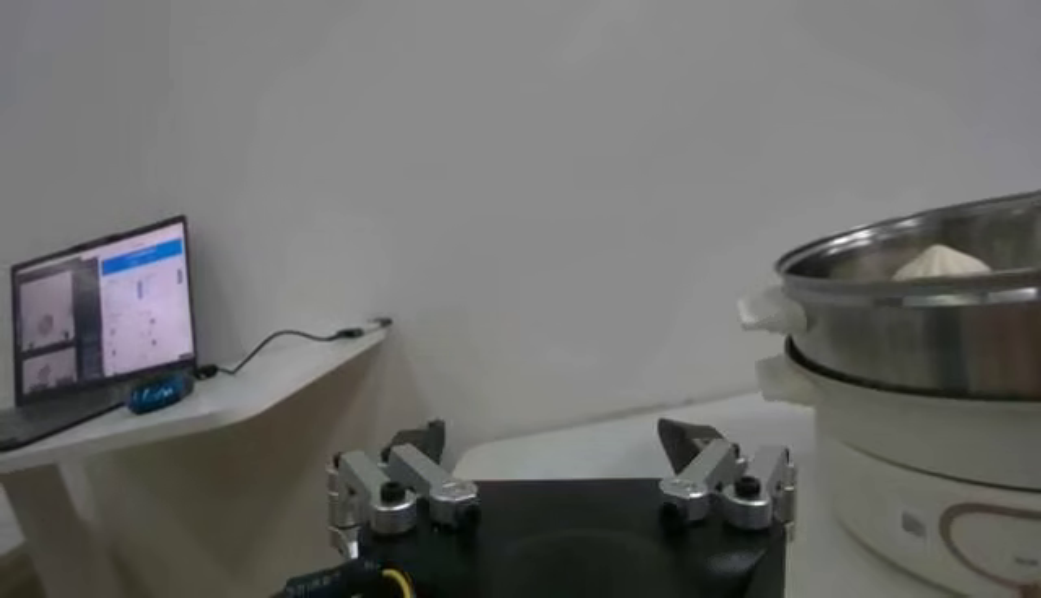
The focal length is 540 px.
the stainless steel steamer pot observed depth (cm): 35.2
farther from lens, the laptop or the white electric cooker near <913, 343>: laptop
